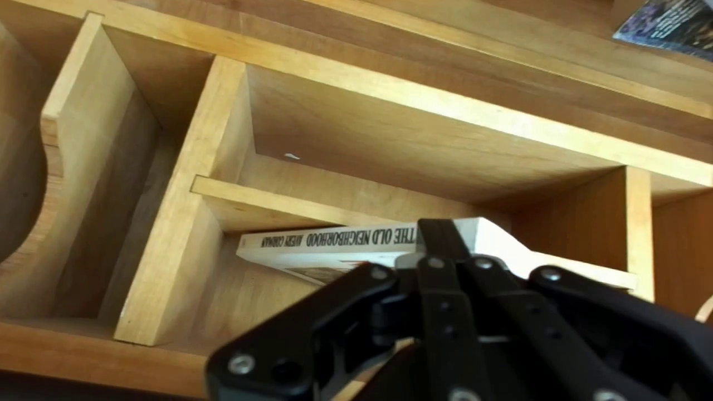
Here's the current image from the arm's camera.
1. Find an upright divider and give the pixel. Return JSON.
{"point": [184, 167]}
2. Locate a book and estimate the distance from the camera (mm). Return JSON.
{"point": [334, 248], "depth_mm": 221}
